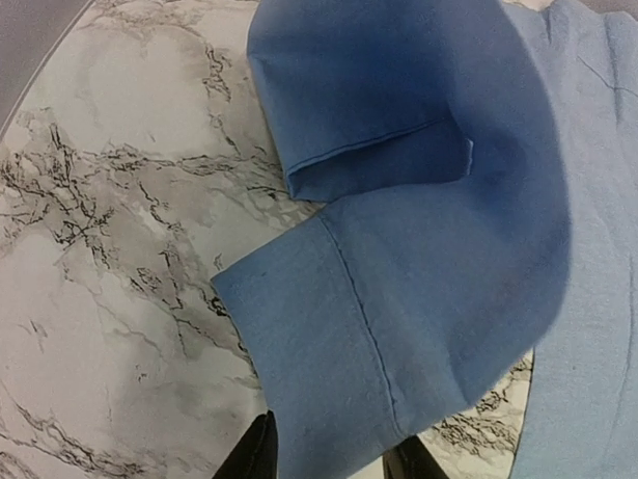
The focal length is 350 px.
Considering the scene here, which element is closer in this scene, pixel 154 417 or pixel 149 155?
pixel 154 417

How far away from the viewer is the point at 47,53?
0.17 metres

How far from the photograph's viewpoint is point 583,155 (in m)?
0.18

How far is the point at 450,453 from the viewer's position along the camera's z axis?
147 millimetres

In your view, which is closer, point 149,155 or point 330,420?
point 330,420

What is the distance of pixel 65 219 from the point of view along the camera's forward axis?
0.492 ft

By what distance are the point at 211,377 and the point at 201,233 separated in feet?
0.22

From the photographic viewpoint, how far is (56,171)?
154mm

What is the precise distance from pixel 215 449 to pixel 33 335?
0.367 ft

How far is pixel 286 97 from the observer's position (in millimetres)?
163

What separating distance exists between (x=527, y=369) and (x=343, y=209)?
5.24 inches

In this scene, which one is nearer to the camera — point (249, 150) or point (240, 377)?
point (240, 377)

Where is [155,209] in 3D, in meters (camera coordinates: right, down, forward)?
(-0.079, -0.015, 0.156)

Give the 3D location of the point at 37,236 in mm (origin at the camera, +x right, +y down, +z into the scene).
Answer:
(-151, -3, 146)

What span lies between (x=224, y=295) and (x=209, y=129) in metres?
0.08

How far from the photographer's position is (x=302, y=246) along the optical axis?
156 mm

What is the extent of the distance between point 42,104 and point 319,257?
19.6 cm

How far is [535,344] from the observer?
16.2 centimetres

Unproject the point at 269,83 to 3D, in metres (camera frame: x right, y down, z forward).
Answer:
(-0.025, -0.079, 0.164)

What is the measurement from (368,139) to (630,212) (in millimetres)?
200

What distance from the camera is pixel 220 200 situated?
0.526ft
